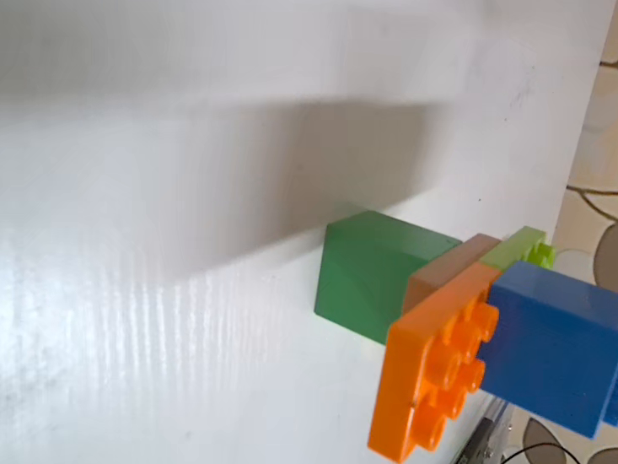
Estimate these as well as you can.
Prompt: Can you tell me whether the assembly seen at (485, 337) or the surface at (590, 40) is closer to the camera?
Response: The assembly seen at (485, 337)

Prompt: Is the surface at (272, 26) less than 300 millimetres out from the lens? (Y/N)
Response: Y

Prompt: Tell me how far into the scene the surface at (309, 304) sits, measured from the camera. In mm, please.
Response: ~193 millimetres

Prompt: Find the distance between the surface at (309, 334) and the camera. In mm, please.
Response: ~199 millimetres

